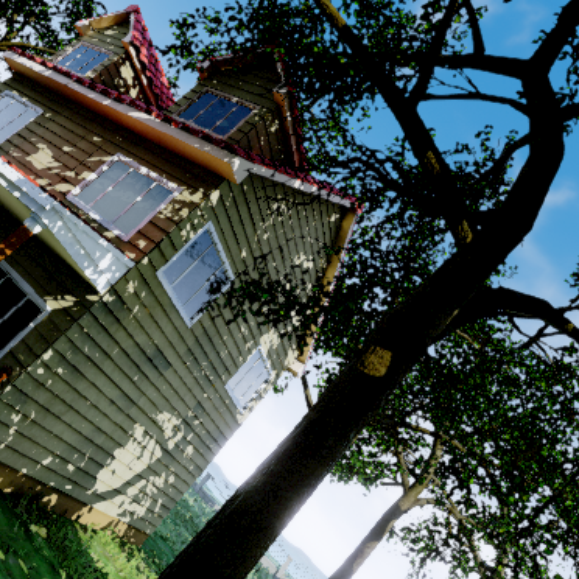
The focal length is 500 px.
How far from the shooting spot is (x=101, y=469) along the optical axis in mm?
10052

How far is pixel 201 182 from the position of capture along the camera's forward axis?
8592 millimetres

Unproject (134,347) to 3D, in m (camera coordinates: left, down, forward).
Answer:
(2.83, 1.02, 8.91)

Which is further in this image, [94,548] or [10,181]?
[94,548]

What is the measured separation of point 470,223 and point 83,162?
7567mm

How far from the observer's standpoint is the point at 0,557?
248 inches

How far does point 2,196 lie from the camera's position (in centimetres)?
760

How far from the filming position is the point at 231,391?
13038 mm

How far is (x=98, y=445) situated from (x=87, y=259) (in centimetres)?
433

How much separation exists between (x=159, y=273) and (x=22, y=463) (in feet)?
12.5

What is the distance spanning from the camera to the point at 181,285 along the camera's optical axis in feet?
30.1

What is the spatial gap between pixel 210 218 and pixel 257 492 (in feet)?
19.2

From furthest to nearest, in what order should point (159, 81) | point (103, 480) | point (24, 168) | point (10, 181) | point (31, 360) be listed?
point (159, 81) > point (103, 480) > point (24, 168) > point (31, 360) > point (10, 181)

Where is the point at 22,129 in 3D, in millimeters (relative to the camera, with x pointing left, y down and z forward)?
(6178, -3684, 10341)

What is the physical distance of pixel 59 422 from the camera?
27.2 ft

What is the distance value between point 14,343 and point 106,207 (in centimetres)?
284

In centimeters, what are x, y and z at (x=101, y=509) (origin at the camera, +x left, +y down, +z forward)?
(404, 460, 1081)

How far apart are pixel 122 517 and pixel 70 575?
397 centimetres

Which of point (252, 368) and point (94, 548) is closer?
point (94, 548)

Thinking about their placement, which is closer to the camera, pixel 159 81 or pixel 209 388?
pixel 209 388

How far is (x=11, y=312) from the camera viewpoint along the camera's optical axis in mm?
7669

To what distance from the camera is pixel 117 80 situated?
11680 millimetres

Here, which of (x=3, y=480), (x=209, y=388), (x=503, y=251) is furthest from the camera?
(x=209, y=388)
